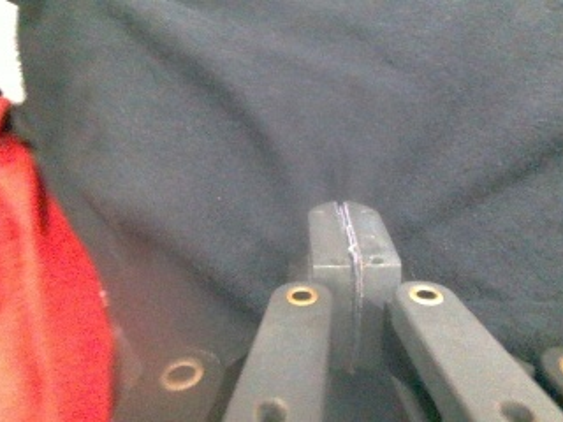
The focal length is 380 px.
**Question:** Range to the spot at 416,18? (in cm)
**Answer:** 17 cm

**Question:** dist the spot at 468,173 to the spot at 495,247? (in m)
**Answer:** 0.03 m

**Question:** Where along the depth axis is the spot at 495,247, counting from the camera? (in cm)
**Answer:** 14 cm

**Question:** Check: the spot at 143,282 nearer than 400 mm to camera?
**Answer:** Yes

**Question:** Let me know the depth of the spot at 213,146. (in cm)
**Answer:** 16 cm

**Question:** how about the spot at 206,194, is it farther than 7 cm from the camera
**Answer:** Yes

